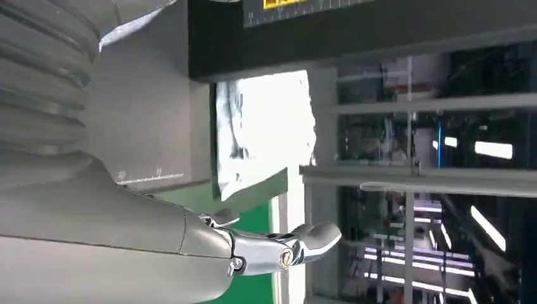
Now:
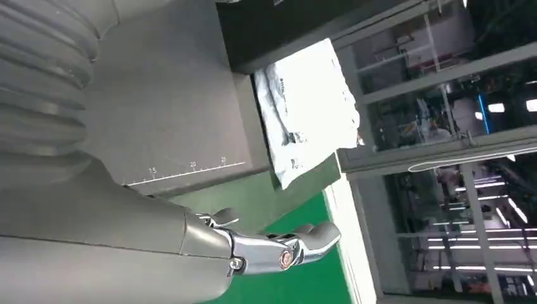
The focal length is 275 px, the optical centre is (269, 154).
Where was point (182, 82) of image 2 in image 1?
[128, 87]
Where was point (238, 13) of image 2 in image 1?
[207, 23]
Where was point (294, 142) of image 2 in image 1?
[242, 157]
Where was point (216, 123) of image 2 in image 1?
[159, 132]
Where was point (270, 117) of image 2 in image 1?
[224, 127]
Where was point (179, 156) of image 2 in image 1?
[109, 165]
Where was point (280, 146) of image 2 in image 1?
[228, 157]
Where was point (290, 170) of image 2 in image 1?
[234, 183]
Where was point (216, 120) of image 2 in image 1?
[161, 130]
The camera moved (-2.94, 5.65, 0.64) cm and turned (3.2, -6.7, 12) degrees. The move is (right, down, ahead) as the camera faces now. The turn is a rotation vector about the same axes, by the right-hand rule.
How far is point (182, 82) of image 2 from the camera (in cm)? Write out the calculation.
In image 1: (128, 87)
Lens distortion: small
Corrected for the turn = (128, 87) rotated by (-3.2, 6.7, -12) degrees = (159, 132)
Disparity in y = 132 - 82 = 50 px
Pixels from centre = 132 - 154 = -22 px
Depth = (focal length * move down - pixels from centre * move ahead) / disparity = (275 * 5.65 - (-22) * 0.64) / 50 = (1553.75 - (-14.08)) / 50 = 1567.83 / 50 = 31.4 cm
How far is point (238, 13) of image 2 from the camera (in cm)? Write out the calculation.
In image 1: (207, 23)
Lens distortion: small
Corrected for the turn = (207, 23) rotated by (-3.2, 6.7, -12) degrees = (218, 56)
Disparity in y = 56 - 13 = 43 px
Pixels from centre = 56 - 154 = -98 px
Depth = (focal length * move down - pixels from centre * move ahead) / disparity = (275 * 5.65 - (-98) * 0.64) / 43 = (1553.75 - (-62.72)) / 43 = 1616.47 / 43 = 37.6 cm
